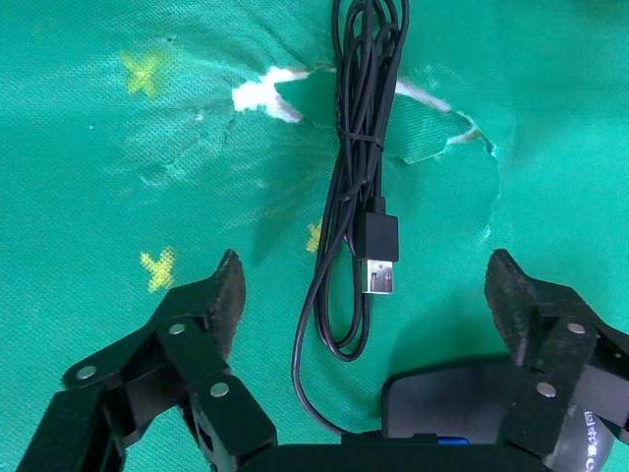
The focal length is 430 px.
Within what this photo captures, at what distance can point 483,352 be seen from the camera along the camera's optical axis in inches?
6.39

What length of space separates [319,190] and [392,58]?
5.3cm

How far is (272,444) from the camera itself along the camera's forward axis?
7.3cm

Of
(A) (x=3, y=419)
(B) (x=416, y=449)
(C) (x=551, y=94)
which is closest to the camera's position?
(B) (x=416, y=449)

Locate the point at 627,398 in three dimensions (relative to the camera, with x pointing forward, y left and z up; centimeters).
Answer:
(9.1, -7.0, -3.6)

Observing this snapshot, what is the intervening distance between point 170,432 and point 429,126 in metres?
0.139

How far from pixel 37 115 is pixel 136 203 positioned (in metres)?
0.038

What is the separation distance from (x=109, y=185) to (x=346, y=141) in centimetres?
7.6

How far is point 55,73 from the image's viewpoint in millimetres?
134

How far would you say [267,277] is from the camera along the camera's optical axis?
145 mm

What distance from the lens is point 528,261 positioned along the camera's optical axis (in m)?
0.169

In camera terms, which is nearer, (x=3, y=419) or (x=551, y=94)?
(x=3, y=419)

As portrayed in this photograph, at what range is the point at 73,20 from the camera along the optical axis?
136 mm

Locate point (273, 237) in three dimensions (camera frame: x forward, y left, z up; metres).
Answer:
(0.147, 0.014, -0.001)

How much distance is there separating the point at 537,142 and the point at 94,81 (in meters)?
0.165

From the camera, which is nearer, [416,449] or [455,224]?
[416,449]

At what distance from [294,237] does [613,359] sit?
3.83 inches

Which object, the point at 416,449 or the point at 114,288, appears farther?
the point at 114,288

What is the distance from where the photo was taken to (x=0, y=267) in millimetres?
129

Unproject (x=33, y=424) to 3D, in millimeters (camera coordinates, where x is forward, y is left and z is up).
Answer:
(129, 82, -55)

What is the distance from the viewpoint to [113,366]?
9.5 centimetres

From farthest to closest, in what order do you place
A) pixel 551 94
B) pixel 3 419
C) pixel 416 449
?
1. pixel 551 94
2. pixel 3 419
3. pixel 416 449

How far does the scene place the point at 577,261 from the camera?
17.4cm
